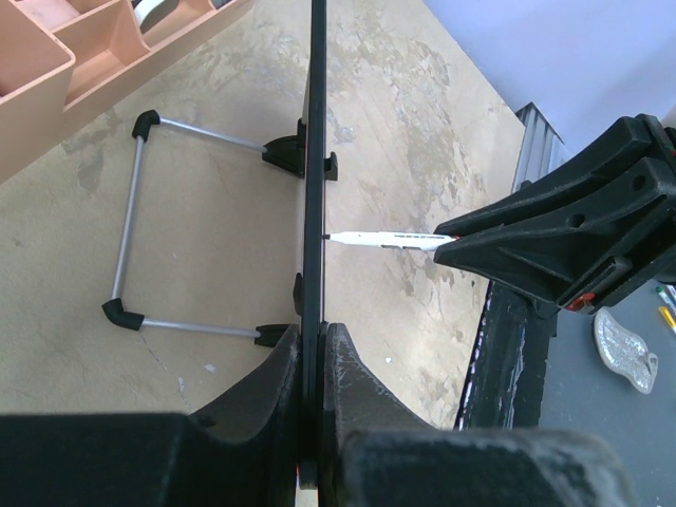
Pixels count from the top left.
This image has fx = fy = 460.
Question: To center the gripper on the white marker near [389, 240], go left or right?
(1) left (2) right
Answer: (2)

Question: Would a 6.2 centimetres advance of the TCP along its approach vector fall short of the white marker near [389, 240]?
(1) Yes (2) No
Answer: (1)

